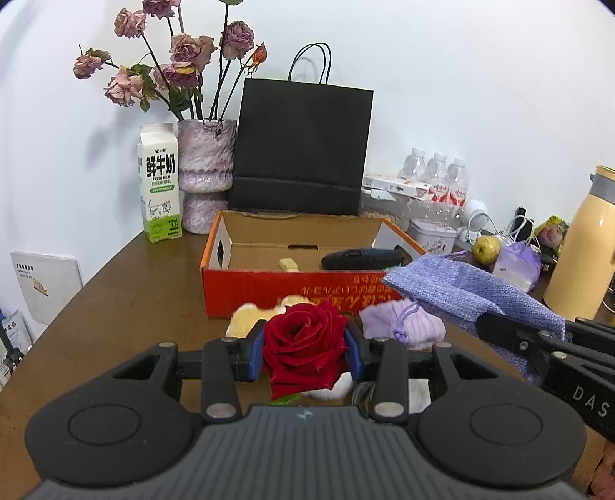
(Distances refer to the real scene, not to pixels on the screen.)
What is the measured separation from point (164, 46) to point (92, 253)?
624 mm

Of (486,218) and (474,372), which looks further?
(486,218)

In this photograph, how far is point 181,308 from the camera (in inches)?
13.81

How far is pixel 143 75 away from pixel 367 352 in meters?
0.600

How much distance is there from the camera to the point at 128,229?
68.1 centimetres

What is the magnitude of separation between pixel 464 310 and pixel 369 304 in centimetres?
22.3

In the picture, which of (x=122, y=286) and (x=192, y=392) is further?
(x=122, y=286)

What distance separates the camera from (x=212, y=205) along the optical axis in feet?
1.852

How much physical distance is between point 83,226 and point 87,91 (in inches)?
15.58

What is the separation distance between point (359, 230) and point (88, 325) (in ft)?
1.648

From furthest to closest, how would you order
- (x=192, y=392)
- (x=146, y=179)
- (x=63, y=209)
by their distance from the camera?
(x=63, y=209), (x=146, y=179), (x=192, y=392)

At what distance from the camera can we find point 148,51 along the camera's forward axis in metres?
0.488

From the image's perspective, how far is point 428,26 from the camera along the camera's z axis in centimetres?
49.3

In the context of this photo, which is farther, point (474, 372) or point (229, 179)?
point (229, 179)

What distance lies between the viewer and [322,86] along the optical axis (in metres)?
0.477

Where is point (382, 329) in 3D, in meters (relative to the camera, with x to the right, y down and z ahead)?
(0.086, 0.083, 0.308)

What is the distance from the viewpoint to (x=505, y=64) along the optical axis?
520 mm

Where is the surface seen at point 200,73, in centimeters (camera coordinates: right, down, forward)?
(-18.1, -31.3, 39.5)

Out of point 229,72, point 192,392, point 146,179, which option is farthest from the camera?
point 229,72

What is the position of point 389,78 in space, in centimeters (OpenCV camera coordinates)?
(19.8, -41.7, 56.1)

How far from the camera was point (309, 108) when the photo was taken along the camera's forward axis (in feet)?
1.622

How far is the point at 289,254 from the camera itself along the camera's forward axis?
21.01 inches

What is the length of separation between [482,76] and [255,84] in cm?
59.2
